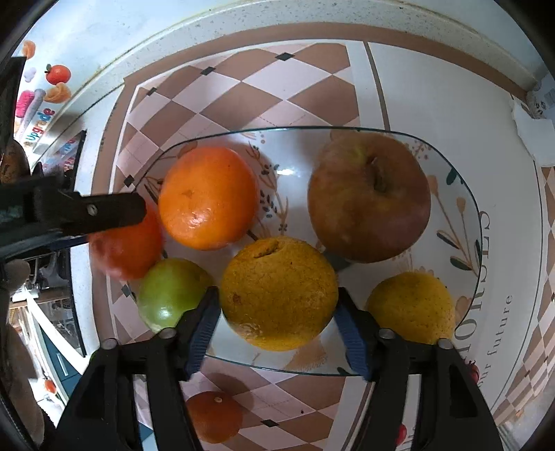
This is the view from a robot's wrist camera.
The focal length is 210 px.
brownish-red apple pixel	[369, 198]
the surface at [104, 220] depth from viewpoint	82 millimetres.
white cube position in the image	Not in the image.
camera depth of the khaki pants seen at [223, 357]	Not in frame.
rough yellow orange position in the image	[279, 293]
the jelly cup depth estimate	Jelly cup not visible.
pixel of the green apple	[170, 293]
